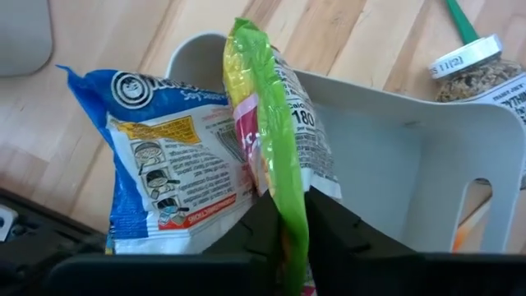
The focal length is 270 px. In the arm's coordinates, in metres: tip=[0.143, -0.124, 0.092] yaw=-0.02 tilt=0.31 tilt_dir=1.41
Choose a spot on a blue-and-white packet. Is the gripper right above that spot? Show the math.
Blue-and-white packet: at (160, 173)
Where the gripper would land: (289, 196)
Gap right in the image: about -0.048 m
Gap up in the image: about 0.012 m
Image right, in the arm's axes = (cos(yaw), sin(yaw)) = (cos(-0.02), sin(-0.02)) = (1.000, -0.020)
Image up, in the arm's axes = (-sin(yaw), cos(yaw)) = (0.020, 1.000)
Move = gap right * image right + gap up * image up = -0.048 * (1.000, -0.020) + 0.012 * (0.020, 1.000) = (-0.048, 0.013) m
Goal = tip + move = (0.143, -0.124) + (-0.048, 0.013) = (0.095, -0.111) m
Length of the move = sqrt((-0.048)^2 + 0.013^2) = 0.050 m
Lined up (within 0.02 m)? 0.050 >= 0.02, so no
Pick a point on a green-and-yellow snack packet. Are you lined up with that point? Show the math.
Green-and-yellow snack packet: at (267, 123)
Where the gripper would land: (289, 196)
Gap right in the image: about -0.010 m
Gap up in the image: about 0.029 m
Image right, in the arm's axes = (cos(yaw), sin(yaw)) = (cos(-0.02), sin(-0.02)) = (1.000, -0.020)
Image up, in the arm's axes = (-sin(yaw), cos(yaw)) = (0.020, 1.000)
Move = gap right * image right + gap up * image up = -0.010 * (1.000, -0.020) + 0.029 * (0.020, 1.000) = (-0.009, 0.029) m
Goal = tip + move = (0.143, -0.124) + (-0.009, 0.029) = (0.134, -0.095) m
Length of the move = sqrt((-0.009)^2 + 0.029^2) = 0.030 m
Lined up (within 0.02 m)? 0.030 >= 0.02, so no
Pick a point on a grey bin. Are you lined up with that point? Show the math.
Grey bin: at (427, 165)
Where the gripper would land: (289, 196)
Gap right in the image: about 0.126 m
Gap up in the image: about 0.002 m
Image right, in the arm's axes = (cos(yaw), sin(yaw)) = (cos(-0.02), sin(-0.02)) = (1.000, -0.020)
Image up, in the arm's axes = (-sin(yaw), cos(yaw)) = (0.020, 1.000)
Move = gap right * image right + gap up * image up = 0.126 * (1.000, -0.020) + 0.002 * (0.020, 1.000) = (0.126, -0.001) m
Goal = tip + move = (0.143, -0.124) + (0.126, -0.001) = (0.269, -0.125) m
Length of the move = sqrt(0.126^2 + (-0.001)^2) = 0.126 m
Lined up (within 0.02 m)? 0.126 >= 0.02, so no
